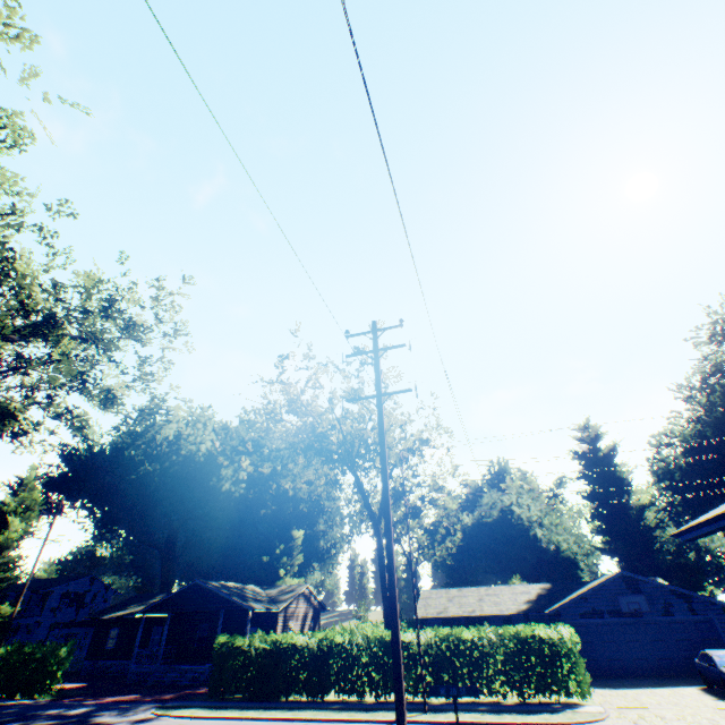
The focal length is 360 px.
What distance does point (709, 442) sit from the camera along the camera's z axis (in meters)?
38.2

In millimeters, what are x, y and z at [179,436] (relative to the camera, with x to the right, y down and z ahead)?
(-28988, 11757, 57438)

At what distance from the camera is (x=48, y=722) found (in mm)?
17156

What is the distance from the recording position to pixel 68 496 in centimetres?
5334

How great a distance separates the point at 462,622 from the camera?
101 ft

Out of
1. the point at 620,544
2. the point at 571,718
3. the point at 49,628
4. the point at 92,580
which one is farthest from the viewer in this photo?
the point at 92,580

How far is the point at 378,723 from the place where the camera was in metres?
15.0

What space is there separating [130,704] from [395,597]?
912 inches

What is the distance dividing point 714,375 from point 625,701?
4386cm

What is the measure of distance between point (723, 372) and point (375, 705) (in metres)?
55.6

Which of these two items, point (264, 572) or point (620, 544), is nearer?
point (620, 544)

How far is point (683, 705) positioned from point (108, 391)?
1123 inches

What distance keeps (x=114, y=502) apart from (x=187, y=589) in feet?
96.0

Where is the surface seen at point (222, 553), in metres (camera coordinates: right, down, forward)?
(-21.78, 29.72, 56.44)

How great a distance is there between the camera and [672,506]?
4797 centimetres

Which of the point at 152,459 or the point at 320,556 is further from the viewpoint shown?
the point at 320,556

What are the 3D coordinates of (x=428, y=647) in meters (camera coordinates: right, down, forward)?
(3.48, 14.95, 19.02)

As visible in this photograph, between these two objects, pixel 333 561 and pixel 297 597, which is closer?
pixel 297 597

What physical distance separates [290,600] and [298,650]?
640 inches

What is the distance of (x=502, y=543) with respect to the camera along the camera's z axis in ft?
178

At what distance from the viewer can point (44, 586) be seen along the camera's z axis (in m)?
49.8

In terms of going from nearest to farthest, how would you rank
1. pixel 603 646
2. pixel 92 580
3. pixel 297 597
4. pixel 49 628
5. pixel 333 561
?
1. pixel 603 646
2. pixel 297 597
3. pixel 49 628
4. pixel 92 580
5. pixel 333 561

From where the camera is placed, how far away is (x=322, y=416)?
40.8m
